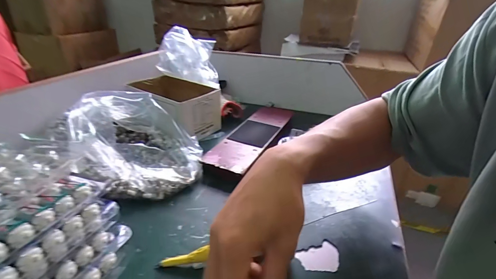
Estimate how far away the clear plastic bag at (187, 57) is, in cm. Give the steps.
Endpoints: (155, 65), (218, 81)
Actual size: about 15.2 cm
Size in pixels = sqrt((218 - 155)^2 + (81 - 65)^2) = 65 px
Focal length: about 270 px
Depth = focal length * actual size / size in pixels = 270 * 15.2 / 65 = 63.1 cm
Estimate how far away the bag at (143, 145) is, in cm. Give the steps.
Endpoints: (70, 139), (197, 139)
Actual size: about 20.6 cm
Size in pixels = 197 - 70 = 127 px
Depth = focal length * actual size / size in pixels = 270 * 20.6 / 127 = 43.8 cm
